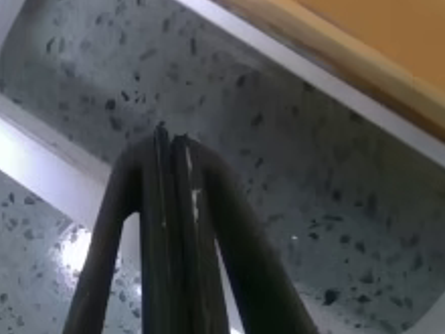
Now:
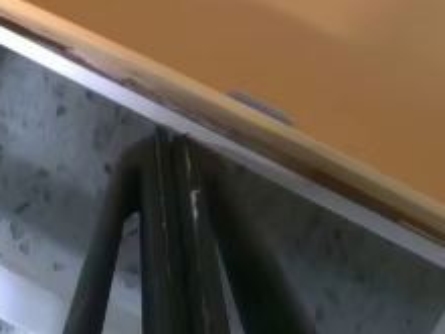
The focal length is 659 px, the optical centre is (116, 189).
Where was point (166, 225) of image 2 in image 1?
on the gripper
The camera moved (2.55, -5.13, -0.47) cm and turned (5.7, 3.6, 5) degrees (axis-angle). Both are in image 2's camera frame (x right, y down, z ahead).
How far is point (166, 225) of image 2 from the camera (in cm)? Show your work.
In image 1: it moves with the camera, so can't triangulate
Depth ≈ 9.7 cm
